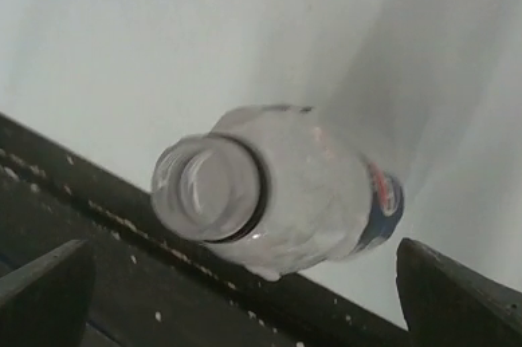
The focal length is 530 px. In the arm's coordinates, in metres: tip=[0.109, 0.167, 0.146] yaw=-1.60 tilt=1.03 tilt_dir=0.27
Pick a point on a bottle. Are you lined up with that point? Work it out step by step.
Bottle: pixel (270, 190)
Where the gripper would land, going straight down: (243, 254)
Error right in the image: about 0.009 m
Error up in the image: about 0.017 m
Image right, in the arm's axes = (cos(yaw), sin(yaw)) = (cos(-1.60), sin(-1.60)) = (-0.029, -1.000)
Image up, in the arm's axes = (-sin(yaw), cos(yaw)) = (1.000, -0.029)
Move = error right * image right + error up * image up = 0.009 * (-0.029, -1.000) + 0.017 * (1.000, -0.029) = (0.017, -0.009) m
Target = tip + move = (0.109, 0.167) + (0.017, -0.009) = (0.126, 0.158) m
Length of the move = sqrt(0.017^2 + (-0.009)^2) = 0.019 m
Lined up (within 0.02 m)? 0.019 < 0.02, so yes
